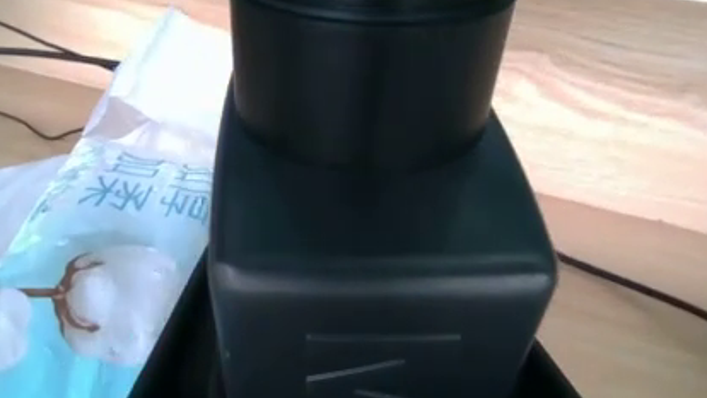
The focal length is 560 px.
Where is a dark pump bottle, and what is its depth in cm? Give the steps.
Position in the image: (383, 258)
Edge pixels: (210, 254), (552, 254)
Size in the image = 552 - 210 = 342 px
Physical size: about 3.5 cm
Distance = focal length * physical size / size in the image = 560 * 3.5 / 342 = 5.7 cm
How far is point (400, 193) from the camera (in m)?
0.060
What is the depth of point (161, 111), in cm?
26.7
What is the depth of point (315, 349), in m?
0.060
